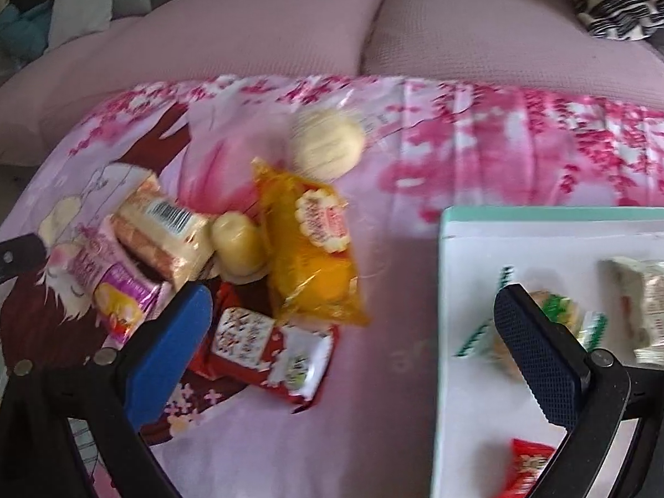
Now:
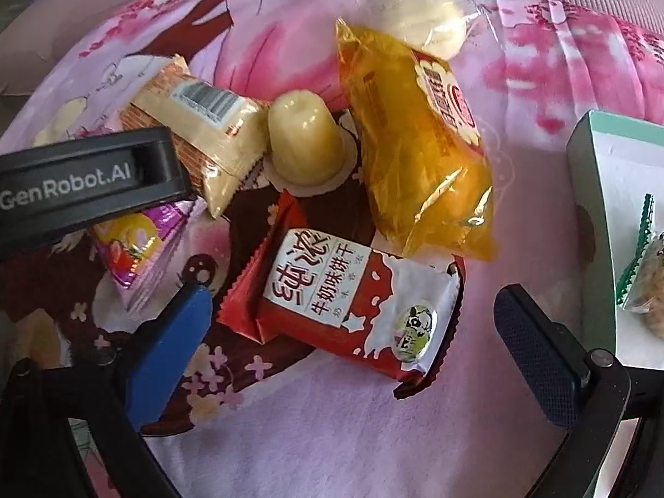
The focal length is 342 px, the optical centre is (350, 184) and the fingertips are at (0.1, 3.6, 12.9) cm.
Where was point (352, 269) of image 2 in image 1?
[262, 333]
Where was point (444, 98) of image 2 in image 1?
[317, 220]
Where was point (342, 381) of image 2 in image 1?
[266, 405]
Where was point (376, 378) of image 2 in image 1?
[287, 403]
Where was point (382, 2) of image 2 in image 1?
[293, 130]
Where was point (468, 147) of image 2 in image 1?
[331, 255]
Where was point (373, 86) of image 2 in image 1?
[270, 215]
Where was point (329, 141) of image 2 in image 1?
[254, 247]
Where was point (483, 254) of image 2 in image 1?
[359, 321]
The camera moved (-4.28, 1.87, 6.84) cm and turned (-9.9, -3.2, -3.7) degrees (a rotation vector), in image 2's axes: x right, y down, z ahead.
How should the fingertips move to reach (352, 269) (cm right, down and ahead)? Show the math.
Match in image 1: (262, 333)
Lens distortion: too large to triangulate
Depth by eye ≈ 11.3 cm
Right of the camera = (x − centre x) × depth / focal length = (352 − 350) × 11.3 / 342 = 0.1 cm
Down from the camera = (y − centre y) × depth / focal length = (269 − 184) × 11.3 / 342 = 2.8 cm
Offset = (right, down, depth) − fingertips = (0.1, 2.8, 11.3) − (0.1, 3.6, 12.9) = (0.0, -0.8, -1.6) cm
If I closed now, would that point be between the fingertips? maybe
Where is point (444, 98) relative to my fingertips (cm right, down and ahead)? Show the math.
Match in image 1: (317, 220)
Lens distortion: small
Corrected for the turn = (317, 220) rotated by (9.9, 3.2, 3.7) degrees = (336, 159)
Shift in x = 336 − 444 = -108 px
Pixels from centre = 336 − 350 = -14 px
Depth = (focal length × move right − pixels from centre × move ahead) / shift = (342 × (-4.28) − (-14) × 6.84) / (-108) = (-1463.76 − (-95.76)) / (-108) = -1368 / (-108) = 12.7 cm
Right of the camera ≈ 3.6 cm
Down from the camera ≈ -3.3 cm
Offset = (right, down, depth) − fingertips = (3.6, -3.3, 12.7) − (0.1, 3.6, 12.9) = (3.5, -6.9, -0.2) cm
If I closed now, would that point be between the fingertips? no
